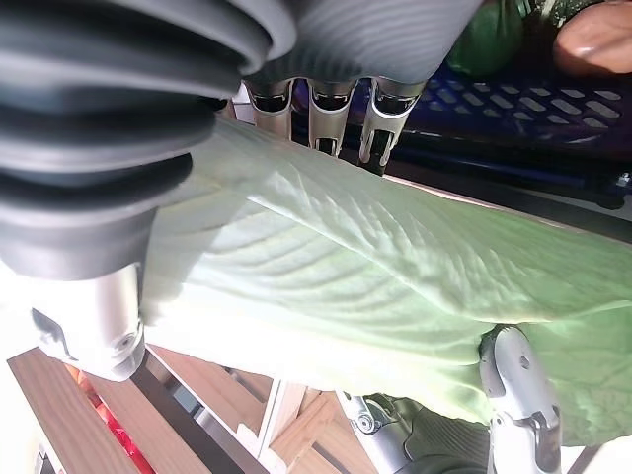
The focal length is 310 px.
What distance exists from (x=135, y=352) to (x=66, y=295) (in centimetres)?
3.6

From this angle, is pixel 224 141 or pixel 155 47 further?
pixel 224 141

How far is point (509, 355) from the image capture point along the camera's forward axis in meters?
0.102

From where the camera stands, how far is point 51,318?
6.9 cm

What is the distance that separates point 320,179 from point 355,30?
0.038 meters

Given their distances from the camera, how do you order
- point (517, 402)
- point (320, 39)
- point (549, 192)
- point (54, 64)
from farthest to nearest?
1. point (549, 192)
2. point (517, 402)
3. point (320, 39)
4. point (54, 64)

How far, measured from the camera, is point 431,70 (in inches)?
3.78

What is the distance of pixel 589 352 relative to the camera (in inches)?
4.41

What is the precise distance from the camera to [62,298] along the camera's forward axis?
0.063 meters

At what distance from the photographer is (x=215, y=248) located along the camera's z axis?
0.282ft

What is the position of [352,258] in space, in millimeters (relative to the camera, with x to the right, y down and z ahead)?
(15, 2, 93)

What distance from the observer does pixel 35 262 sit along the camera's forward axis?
2.05 inches

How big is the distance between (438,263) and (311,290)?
0.136 feet

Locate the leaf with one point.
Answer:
(395, 295)

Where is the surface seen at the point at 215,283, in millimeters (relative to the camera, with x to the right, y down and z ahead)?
(-24, 9, 87)

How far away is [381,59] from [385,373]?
0.319 ft

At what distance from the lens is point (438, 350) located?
0.102m

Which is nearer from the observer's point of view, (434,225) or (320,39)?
(320,39)
